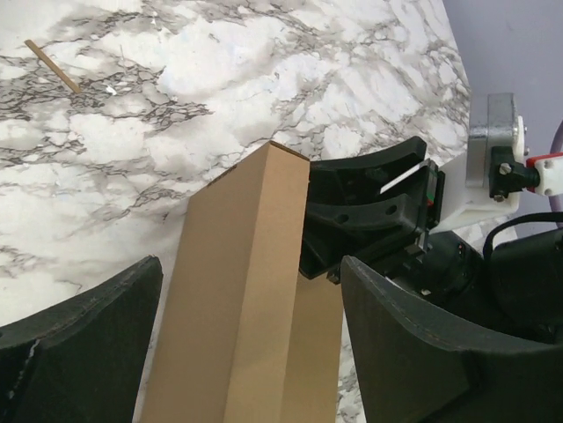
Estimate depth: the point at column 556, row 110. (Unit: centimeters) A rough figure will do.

65 centimeters, roughly.

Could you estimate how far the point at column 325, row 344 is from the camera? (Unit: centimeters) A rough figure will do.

35 centimeters or so.

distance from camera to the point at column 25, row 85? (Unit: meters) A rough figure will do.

Roughly 0.27 meters from the viewpoint.

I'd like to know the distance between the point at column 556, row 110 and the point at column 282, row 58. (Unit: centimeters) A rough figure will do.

Straight line: 50 centimeters.

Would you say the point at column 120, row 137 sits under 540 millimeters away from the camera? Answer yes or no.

Yes

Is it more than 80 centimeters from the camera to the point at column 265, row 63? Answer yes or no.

No

